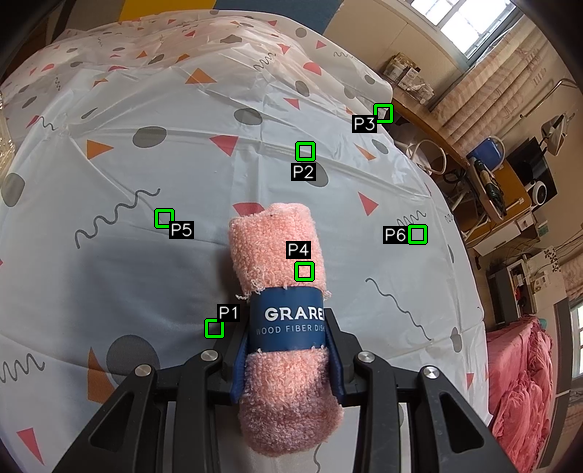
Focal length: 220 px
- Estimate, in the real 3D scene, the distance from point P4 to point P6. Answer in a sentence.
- Point P4 and point P6 sit about 7.7 inches from each other.
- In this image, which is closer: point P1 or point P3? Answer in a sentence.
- Comparing point P1 and point P3, the smaller distance from the camera belongs to point P1.
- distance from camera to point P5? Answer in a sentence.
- The camera sees point P5 at a depth of 5.0 inches.
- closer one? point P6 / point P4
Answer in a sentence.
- Checking point P6 against point P4, the one with less depth is point P4.
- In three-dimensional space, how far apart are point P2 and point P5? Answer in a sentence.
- From point P2 to point P5 it is 5.9 inches.
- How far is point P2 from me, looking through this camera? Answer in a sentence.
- The z-distance from the camera to point P2 is 8.1 inches.
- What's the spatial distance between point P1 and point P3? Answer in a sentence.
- The 3D distance between point P1 and point P3 comes to 24.1 inches.
